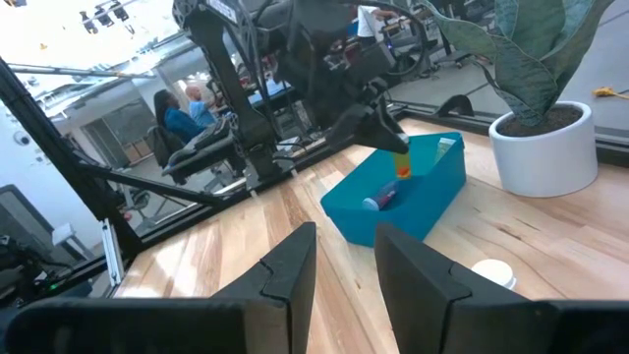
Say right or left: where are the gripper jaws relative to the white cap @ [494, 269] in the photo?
left

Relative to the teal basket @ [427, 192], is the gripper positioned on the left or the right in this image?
left

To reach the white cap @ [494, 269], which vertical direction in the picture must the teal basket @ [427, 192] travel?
down

